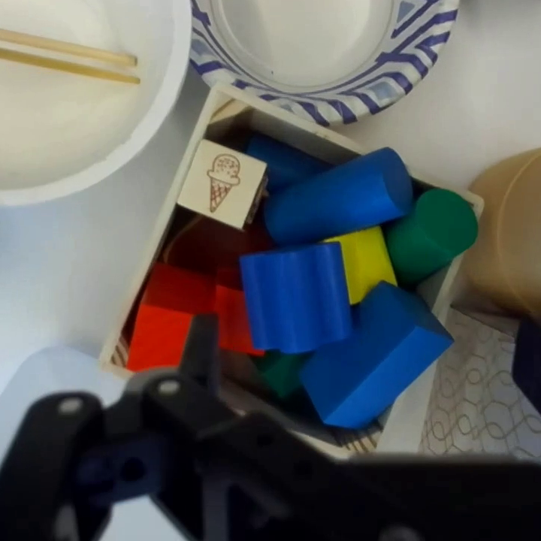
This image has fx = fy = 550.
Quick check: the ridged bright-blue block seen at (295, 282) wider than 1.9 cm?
Yes

